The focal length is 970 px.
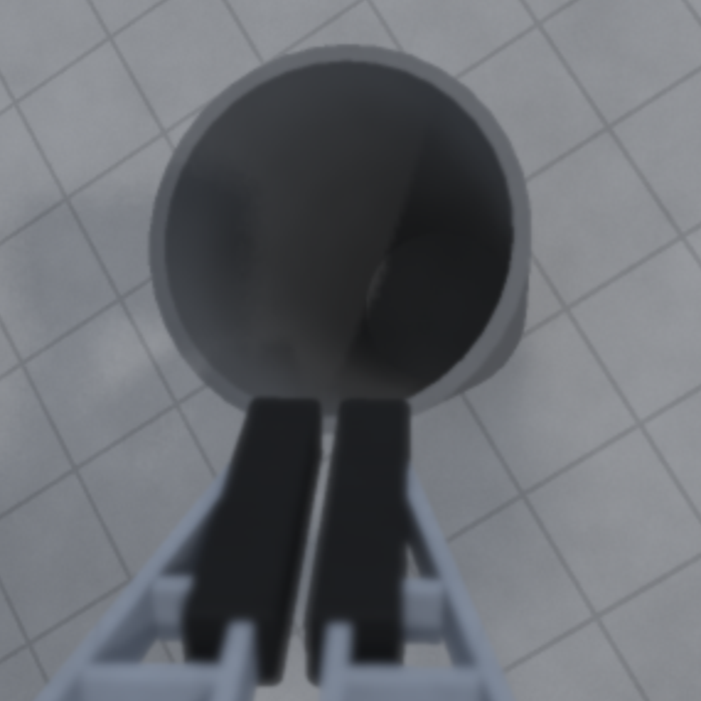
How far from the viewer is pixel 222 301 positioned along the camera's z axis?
0.194m

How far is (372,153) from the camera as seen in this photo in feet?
0.700

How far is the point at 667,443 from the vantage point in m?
0.255

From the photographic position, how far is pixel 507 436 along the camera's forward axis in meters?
0.266

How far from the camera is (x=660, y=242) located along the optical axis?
0.849 ft

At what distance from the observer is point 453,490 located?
0.269 metres

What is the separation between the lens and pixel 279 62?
6.84 inches

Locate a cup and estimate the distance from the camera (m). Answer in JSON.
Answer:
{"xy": [343, 234], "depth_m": 0.245}

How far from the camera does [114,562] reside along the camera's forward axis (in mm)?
294
